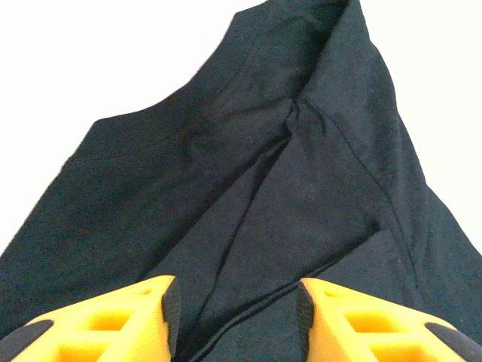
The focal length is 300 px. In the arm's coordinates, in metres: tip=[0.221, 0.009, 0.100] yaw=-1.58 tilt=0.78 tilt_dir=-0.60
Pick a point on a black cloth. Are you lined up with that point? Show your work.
Black cloth: at (273, 173)
Where the gripper would land if it went straight down: (165, 265)
Error right in the picture ≈ 0.072 m
Error up in the picture ≈ 0.060 m
Picture right, in the arm's axes = (cos(yaw), sin(yaw)) = (cos(-1.58), sin(-1.58)) = (-0.009, -1.000)
Picture up, in the arm's axes = (-sin(yaw), cos(yaw)) = (1.000, -0.009)
Move = error right · picture right + error up · picture up = 0.072 · (-0.009, -1.000) + 0.060 · (1.000, -0.009) = (0.059, -0.073) m
Goal = tip + move = (0.221, 0.009) + (0.059, -0.073) = (0.280, -0.064) m
Length of the move = √(0.059² + (-0.073)²) = 0.094 m
Lined up (within 0.02 m)? 0.094 ≥ 0.02, so no
